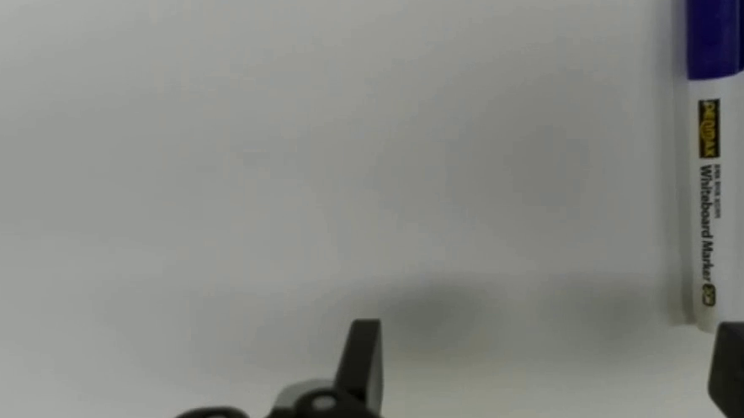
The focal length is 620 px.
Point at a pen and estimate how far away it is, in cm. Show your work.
Pixel: (718, 55)
Endpoints: (688, 148), (739, 148)
Size in the image = 739 - 688 = 51 px
Actual size ~ 1.8 cm
Distance = focal length * actual size / size in the image = 620 * 1.8 / 51 = 21.9 cm
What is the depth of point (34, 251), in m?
0.246
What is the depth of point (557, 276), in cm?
24.0
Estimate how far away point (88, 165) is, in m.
0.232
